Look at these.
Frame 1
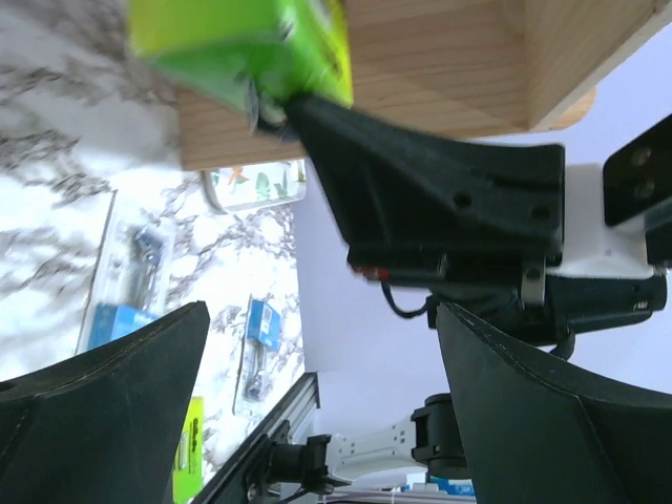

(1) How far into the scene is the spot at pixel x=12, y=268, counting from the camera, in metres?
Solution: Estimated at 0.303 meters.
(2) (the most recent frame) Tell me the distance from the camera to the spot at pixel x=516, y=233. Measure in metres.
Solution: Around 0.177 meters.
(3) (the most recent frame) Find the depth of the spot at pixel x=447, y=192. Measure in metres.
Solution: Around 0.178 meters.
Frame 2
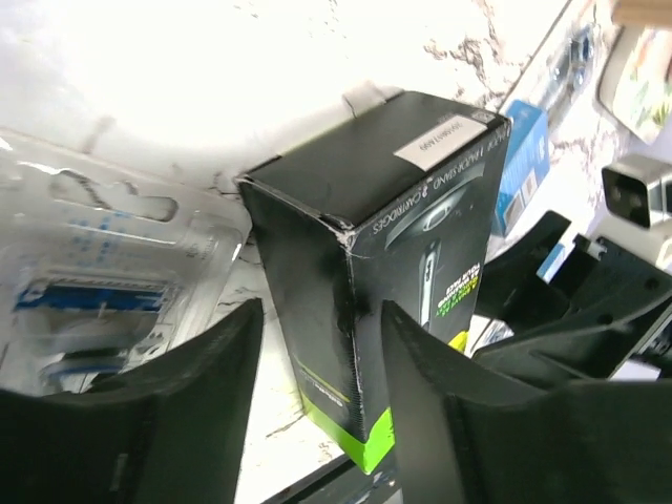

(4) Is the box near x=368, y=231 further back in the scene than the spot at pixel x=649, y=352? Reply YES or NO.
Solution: NO
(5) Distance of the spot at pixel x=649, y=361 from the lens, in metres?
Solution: 0.306 meters or so.
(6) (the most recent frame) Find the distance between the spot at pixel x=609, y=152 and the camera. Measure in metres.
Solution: Estimated at 0.579 meters.
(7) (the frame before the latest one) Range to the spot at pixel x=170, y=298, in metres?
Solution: 0.487 meters.
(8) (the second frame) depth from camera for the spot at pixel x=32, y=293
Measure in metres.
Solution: The spot at pixel x=32, y=293 sits about 0.115 meters away.
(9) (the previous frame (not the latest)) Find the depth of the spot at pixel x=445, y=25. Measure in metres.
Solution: Its depth is about 0.444 meters.
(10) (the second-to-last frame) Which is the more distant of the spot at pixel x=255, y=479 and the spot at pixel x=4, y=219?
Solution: The more distant is the spot at pixel x=255, y=479.
